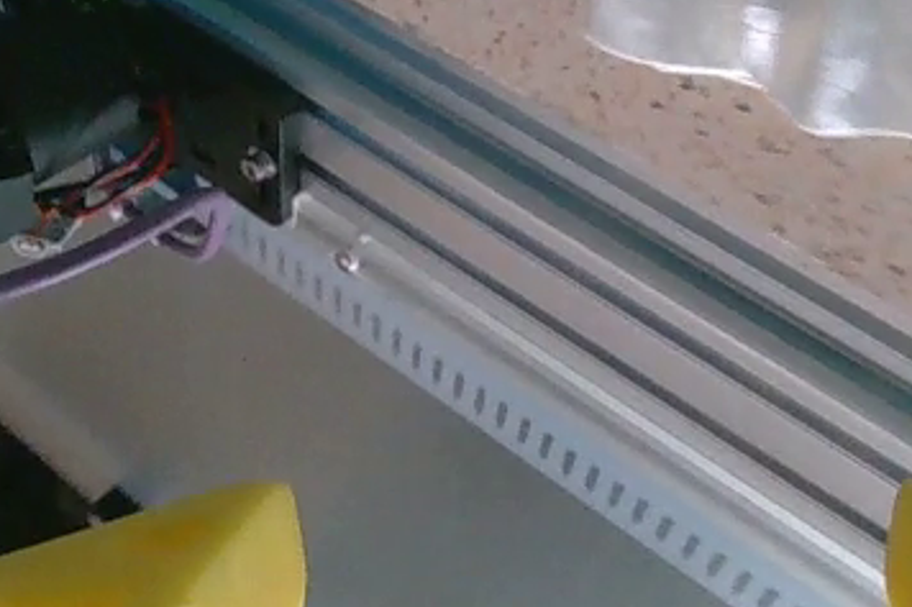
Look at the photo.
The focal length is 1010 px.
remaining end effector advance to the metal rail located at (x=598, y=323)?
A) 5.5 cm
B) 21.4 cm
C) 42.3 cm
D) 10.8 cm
B) 21.4 cm
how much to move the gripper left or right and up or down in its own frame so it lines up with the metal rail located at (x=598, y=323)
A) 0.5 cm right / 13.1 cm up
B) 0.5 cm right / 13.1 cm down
B) 0.5 cm right / 13.1 cm down
